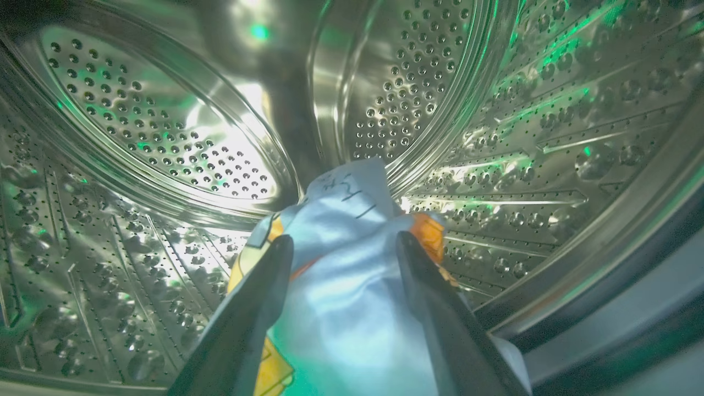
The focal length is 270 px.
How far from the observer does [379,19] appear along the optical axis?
0.257m

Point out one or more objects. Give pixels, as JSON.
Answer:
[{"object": "steel drum", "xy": [164, 138]}]

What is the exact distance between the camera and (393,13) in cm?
25.6
